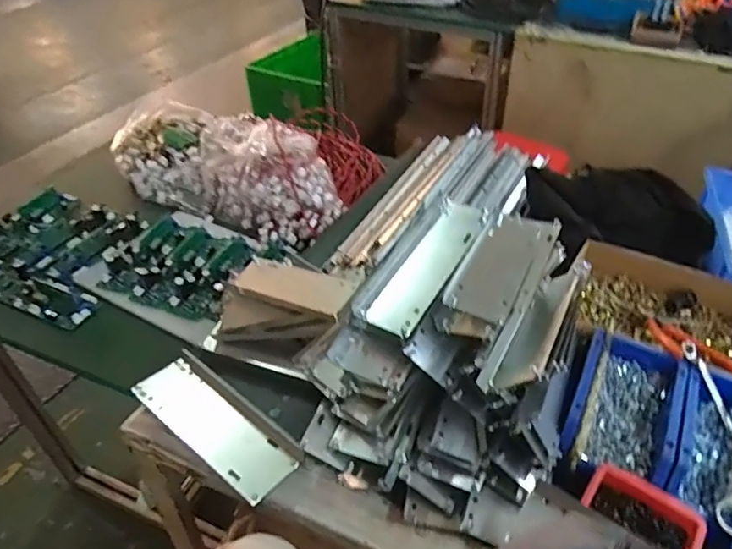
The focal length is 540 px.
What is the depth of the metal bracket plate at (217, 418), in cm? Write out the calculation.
Opposite edges: (160, 368), (282, 481)
True span ≈ 16.9 cm
Span in the image = √((282 - 160)² + (481 - 368)²) = 166 px
Depth = focal length · true span / span in the image = 540 · 16.9 / 166 = 55.0 cm
